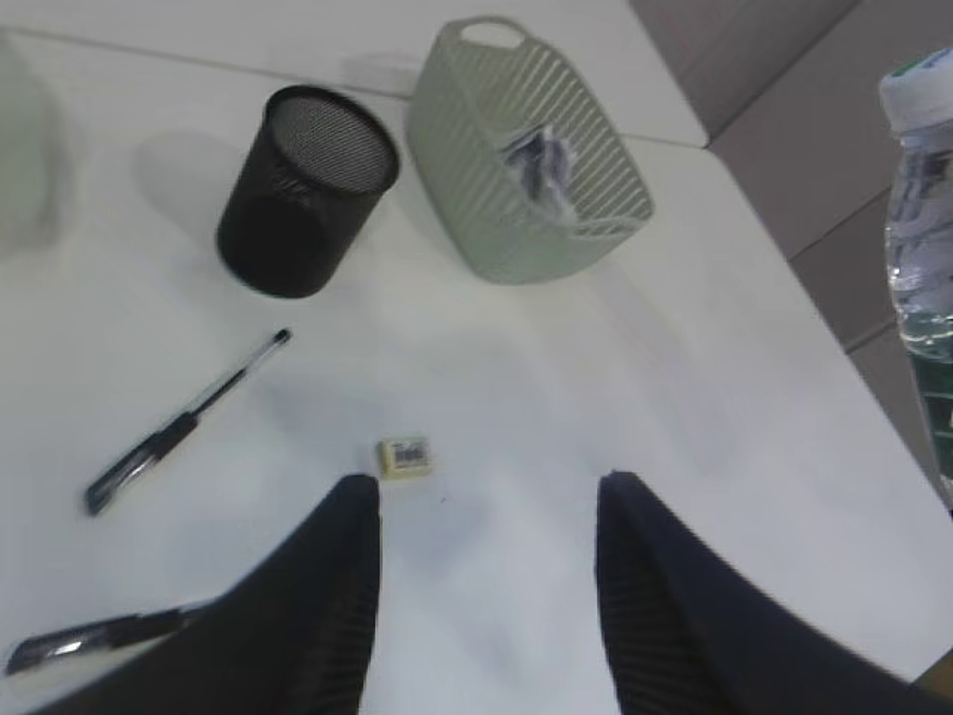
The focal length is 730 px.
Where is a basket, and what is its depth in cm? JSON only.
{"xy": [465, 96], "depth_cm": 53.1}
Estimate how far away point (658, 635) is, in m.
0.088
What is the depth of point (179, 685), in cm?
6.5
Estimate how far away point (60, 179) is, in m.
0.437
